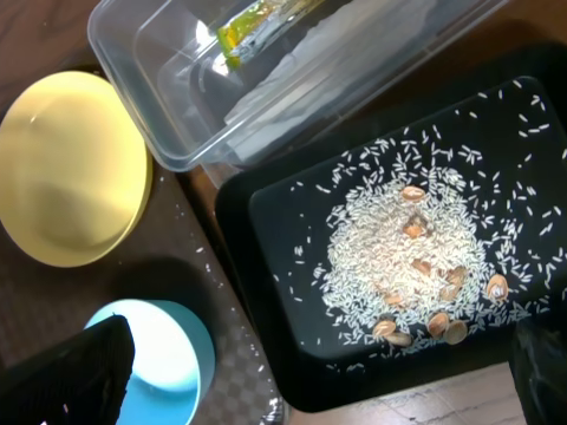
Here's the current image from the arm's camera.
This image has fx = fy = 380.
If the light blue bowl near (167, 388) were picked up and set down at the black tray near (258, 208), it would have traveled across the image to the right.
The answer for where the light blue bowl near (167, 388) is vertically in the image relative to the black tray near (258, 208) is down.
